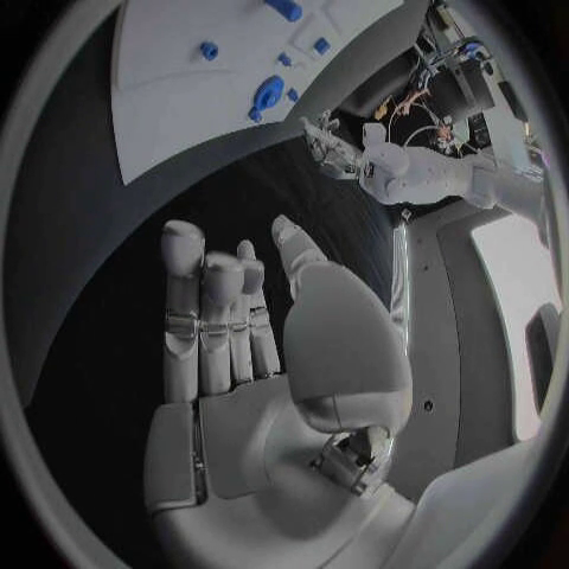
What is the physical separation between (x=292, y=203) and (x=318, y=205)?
0.924 ft

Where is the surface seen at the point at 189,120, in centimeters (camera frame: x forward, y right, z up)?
(14.1, -11.5, 16.7)

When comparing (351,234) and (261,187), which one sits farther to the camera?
(351,234)

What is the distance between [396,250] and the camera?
2.25 m

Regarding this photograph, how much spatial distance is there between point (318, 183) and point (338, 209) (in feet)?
0.91

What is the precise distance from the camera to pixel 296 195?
1.02 metres

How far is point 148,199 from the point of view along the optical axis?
19.8 centimetres

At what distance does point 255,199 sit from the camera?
2.646 feet

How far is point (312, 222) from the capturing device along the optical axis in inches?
42.20

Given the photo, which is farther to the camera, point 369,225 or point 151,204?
point 369,225

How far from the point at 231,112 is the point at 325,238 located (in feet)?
3.40

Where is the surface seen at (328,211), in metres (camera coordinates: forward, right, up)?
(1.228, 0.404, 0.483)

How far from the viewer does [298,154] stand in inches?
43.50

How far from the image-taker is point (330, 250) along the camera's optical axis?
3.774 ft

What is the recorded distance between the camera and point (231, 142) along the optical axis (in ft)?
0.92

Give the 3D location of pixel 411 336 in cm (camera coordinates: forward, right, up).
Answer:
(124.6, 132.4, -41.4)

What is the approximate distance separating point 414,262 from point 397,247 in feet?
1.86

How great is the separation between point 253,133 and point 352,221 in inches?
56.08

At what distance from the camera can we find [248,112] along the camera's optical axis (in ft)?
0.71

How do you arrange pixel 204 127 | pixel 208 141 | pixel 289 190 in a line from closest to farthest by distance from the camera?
1. pixel 204 127
2. pixel 208 141
3. pixel 289 190

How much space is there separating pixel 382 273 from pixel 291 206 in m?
1.50

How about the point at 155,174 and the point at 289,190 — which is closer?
the point at 155,174

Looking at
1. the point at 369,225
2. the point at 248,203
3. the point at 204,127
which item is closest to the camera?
the point at 204,127
